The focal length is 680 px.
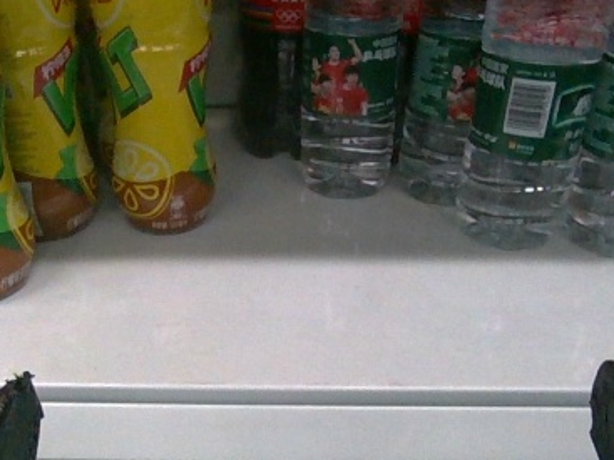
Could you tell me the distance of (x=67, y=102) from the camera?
381 millimetres

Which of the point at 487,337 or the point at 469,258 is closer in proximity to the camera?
the point at 487,337

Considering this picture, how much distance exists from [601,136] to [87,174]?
301mm

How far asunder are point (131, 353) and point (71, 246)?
4.45 inches

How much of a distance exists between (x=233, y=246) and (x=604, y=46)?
0.234m

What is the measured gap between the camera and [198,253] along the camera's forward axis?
15.92 inches

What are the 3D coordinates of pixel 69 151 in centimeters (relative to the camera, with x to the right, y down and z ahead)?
(-14.1, -4.6, 39.0)

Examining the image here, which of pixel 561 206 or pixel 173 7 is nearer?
pixel 173 7

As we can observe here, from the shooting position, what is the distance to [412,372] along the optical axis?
0.319 m

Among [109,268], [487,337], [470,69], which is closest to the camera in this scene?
[487,337]

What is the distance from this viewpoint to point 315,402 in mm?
309

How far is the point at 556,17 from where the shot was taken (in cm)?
36.0

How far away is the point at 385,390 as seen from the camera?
12.15 inches

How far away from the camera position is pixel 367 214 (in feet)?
1.508

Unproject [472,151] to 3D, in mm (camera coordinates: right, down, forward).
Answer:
(97, -46, 412)

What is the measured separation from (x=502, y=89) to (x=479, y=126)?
2.8cm

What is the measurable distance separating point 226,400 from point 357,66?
229 mm

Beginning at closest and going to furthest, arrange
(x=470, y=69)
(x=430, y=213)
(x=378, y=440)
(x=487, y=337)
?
(x=378, y=440) < (x=487, y=337) < (x=470, y=69) < (x=430, y=213)

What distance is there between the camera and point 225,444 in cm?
30.2

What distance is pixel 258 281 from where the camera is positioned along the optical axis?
0.380 meters

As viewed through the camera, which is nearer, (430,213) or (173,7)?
(173,7)

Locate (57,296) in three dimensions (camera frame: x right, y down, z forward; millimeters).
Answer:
(-136, 37, 356)

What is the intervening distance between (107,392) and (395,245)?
0.663 ft
